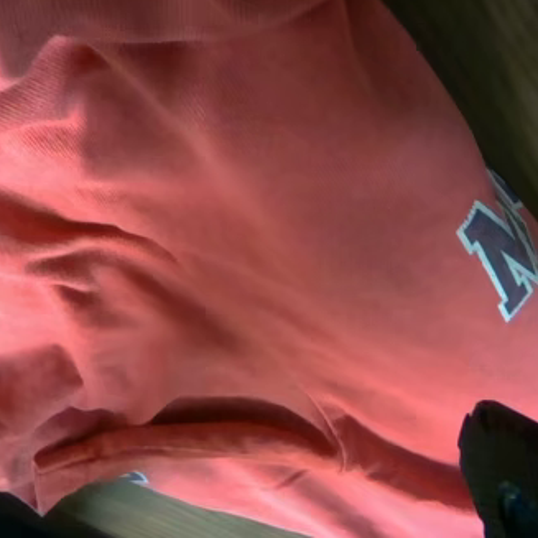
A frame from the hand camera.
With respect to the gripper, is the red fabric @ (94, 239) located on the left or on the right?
left

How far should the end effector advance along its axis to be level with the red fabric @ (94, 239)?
2.5 in more.

